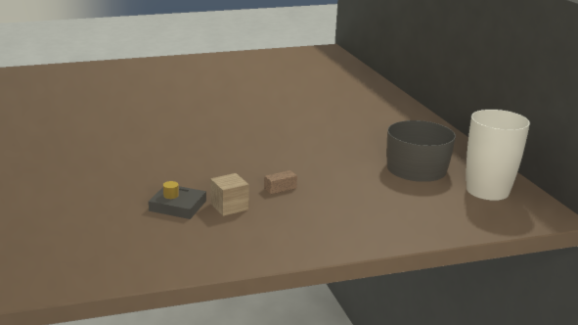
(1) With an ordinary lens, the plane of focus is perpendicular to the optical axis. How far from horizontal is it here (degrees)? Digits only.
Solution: 65
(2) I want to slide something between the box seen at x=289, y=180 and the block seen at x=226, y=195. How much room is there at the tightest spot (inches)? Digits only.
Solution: 2
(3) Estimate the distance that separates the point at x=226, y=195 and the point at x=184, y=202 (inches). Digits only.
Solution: 3
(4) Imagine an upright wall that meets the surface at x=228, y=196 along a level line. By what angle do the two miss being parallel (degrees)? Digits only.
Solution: 0
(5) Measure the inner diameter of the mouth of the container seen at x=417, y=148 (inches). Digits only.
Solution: 4
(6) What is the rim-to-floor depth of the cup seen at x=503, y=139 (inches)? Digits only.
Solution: 5
